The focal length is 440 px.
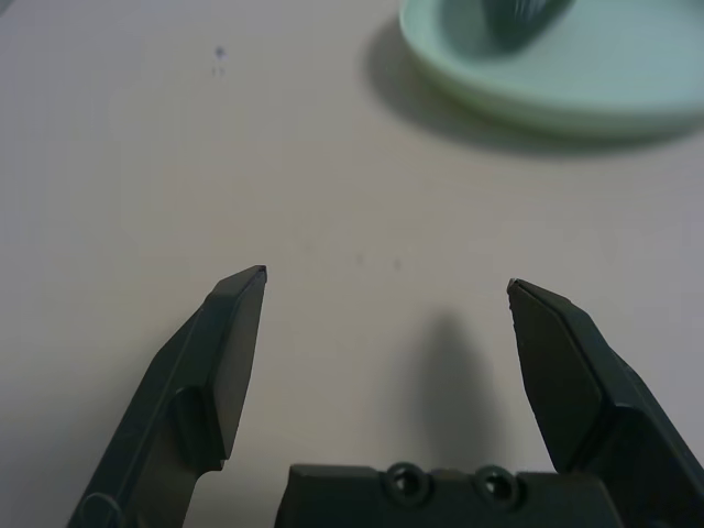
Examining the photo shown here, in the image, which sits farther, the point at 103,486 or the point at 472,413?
the point at 472,413

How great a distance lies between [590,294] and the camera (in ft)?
0.547

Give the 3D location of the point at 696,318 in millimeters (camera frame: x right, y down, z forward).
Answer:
(125, 19, 156)

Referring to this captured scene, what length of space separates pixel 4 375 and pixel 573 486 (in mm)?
208

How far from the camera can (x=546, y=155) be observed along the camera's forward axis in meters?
0.209

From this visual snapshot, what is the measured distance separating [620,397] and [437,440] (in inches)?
2.99

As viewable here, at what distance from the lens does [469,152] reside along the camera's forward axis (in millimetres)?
216

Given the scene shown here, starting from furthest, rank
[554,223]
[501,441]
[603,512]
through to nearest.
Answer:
[554,223], [501,441], [603,512]

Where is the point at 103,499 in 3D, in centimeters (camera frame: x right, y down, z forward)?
(-3.5, 3.3, 6.0)

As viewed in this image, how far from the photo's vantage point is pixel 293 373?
0.162m

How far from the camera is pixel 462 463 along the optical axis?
0.456ft

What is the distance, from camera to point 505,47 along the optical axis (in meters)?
0.253

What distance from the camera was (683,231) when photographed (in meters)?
0.178

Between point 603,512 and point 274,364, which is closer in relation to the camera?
point 603,512

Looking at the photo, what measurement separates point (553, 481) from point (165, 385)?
0.065 m

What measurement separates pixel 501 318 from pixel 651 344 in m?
0.052

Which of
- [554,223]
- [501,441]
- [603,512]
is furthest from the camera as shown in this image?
[554,223]

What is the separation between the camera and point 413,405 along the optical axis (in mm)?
151

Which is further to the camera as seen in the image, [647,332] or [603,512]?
[647,332]

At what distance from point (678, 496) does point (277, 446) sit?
0.113 m

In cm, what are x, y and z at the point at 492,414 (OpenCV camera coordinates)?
(4.7, 5.0, 14.6)

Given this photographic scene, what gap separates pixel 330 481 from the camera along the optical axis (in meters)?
0.060

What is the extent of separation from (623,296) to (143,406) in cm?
16.7
